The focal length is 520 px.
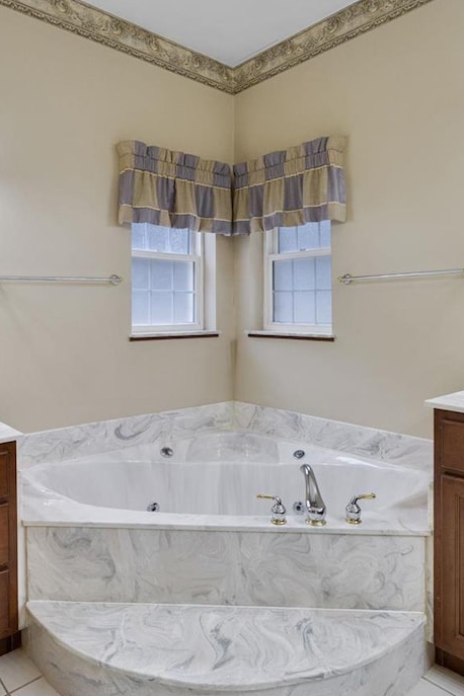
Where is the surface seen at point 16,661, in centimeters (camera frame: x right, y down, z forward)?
(-78, 113, 195)

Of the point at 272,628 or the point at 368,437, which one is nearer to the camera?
the point at 272,628

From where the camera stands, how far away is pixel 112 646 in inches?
68.4

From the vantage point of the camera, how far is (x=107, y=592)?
78.2 inches

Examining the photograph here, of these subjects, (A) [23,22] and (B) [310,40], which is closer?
(A) [23,22]

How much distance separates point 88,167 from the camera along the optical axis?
8.48 ft

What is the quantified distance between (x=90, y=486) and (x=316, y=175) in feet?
6.39

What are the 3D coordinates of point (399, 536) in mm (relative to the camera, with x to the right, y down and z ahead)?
(595, 663, 1902)

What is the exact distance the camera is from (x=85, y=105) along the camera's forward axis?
2547mm

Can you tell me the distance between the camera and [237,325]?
10.9 feet

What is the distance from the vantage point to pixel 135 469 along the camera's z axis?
2636mm

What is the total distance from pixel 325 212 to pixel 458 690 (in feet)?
6.68

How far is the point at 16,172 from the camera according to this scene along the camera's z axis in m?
2.33

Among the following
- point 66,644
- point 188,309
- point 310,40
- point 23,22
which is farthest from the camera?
point 188,309

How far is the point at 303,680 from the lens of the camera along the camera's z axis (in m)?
1.61

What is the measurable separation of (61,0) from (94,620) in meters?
2.71

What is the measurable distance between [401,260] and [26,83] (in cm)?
197

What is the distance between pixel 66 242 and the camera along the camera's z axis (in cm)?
253

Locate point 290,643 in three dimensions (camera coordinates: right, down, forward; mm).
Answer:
(189, 956, 1762)

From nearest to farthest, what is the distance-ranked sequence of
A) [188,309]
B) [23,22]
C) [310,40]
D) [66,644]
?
[66,644] < [23,22] < [310,40] < [188,309]

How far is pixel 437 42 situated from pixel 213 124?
4.46 ft

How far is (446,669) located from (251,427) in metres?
1.58
